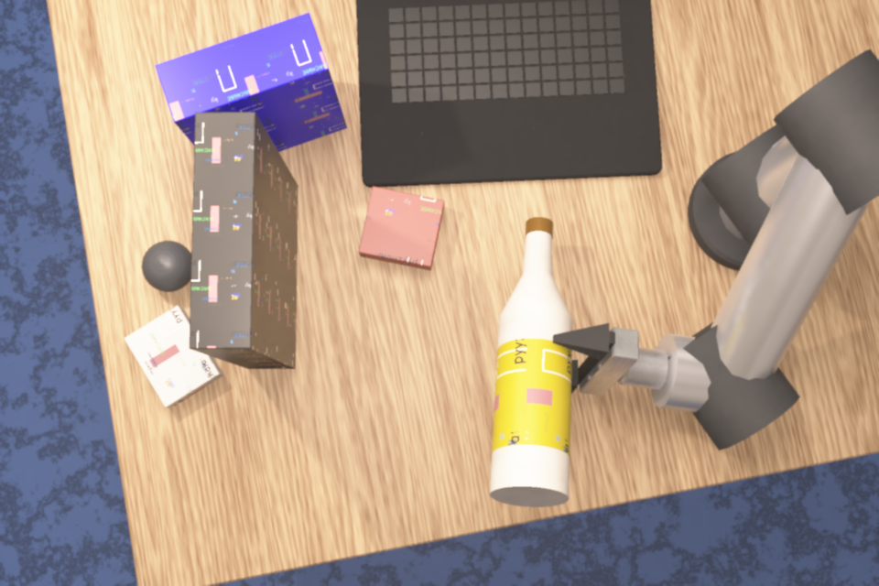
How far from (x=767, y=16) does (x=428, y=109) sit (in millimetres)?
408

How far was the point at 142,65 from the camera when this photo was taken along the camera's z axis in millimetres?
1259

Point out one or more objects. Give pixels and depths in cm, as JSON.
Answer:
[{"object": "bottle", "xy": [533, 385], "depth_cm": 106.3}]

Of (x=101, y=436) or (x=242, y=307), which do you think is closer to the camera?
(x=242, y=307)

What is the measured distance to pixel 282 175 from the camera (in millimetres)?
1117

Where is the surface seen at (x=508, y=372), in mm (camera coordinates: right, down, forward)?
(68, 78, 1080)

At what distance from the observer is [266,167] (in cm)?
101.9

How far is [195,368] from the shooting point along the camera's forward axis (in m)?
1.186

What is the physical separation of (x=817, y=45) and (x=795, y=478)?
3.021 feet

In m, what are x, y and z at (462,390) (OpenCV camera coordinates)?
(0.026, 0.108, 1.209)

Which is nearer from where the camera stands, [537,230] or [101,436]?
[537,230]

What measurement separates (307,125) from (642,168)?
376mm

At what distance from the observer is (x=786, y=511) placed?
1914mm

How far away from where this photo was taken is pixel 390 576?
190.3cm

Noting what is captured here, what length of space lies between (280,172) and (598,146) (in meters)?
0.365

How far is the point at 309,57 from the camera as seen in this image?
41.22 inches

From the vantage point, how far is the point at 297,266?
122.6cm

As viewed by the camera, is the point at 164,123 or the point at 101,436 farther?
the point at 101,436
